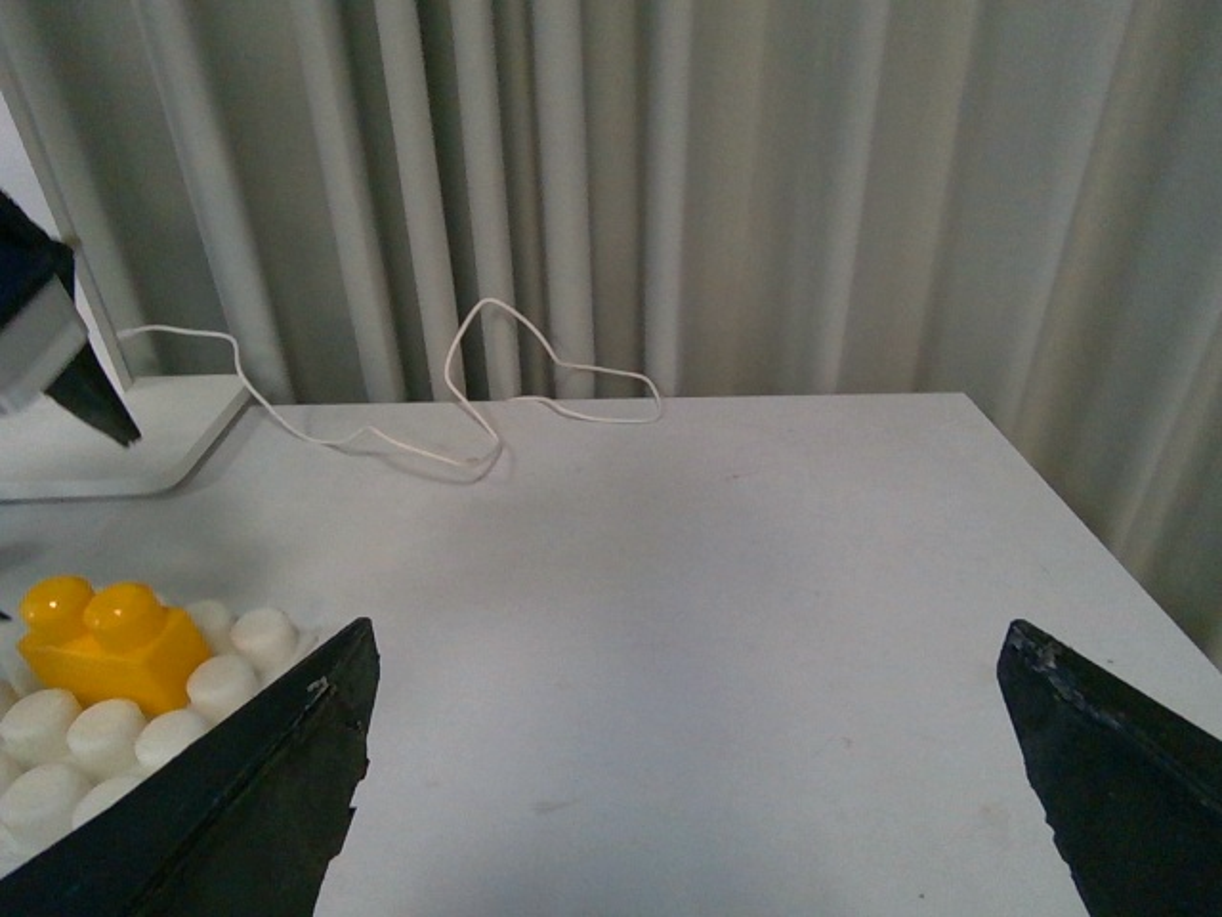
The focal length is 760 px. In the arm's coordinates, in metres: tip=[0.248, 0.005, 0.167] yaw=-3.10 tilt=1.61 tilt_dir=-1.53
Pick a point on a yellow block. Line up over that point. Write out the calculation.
Yellow block: pixel (107, 644)
Going straight down, the gripper lands: below the image
Offset right in the image ≈ -0.213 m
Offset up in the image ≈ 0.154 m
Image right, in the arm's axes = (cos(yaw), sin(yaw)) = (cos(-3.10), sin(-3.10)) = (-0.999, -0.042)
Image up, in the arm's axes = (-sin(yaw), cos(yaw)) = (0.042, -0.999)
Move = offset right · image right + offset up · image up = -0.213 · (-0.999, -0.042) + 0.154 · (0.042, -0.999) = (0.219, -0.145) m
Target = tip + move = (0.248, 0.005) + (0.219, -0.145) = (0.467, -0.140) m
Distance to move = √(0.219² + (-0.145)²) = 0.263 m
Lined up before moving (within 0.02 m)? 0.263 ≥ 0.02, so no
